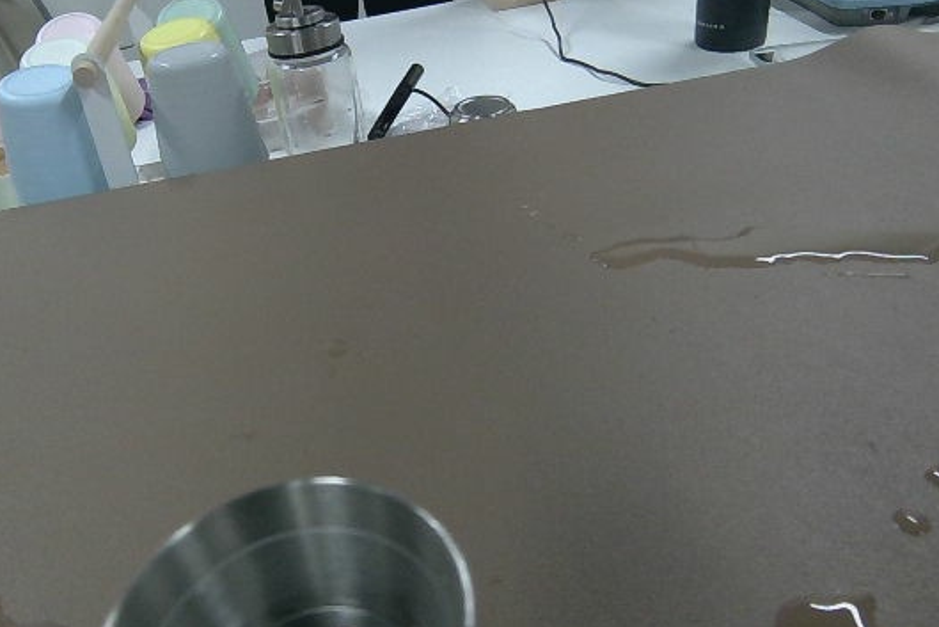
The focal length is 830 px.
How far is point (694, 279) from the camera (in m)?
0.351
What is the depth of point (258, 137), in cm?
57.4
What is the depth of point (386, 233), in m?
0.421
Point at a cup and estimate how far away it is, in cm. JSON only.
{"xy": [316, 590], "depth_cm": 12.9}
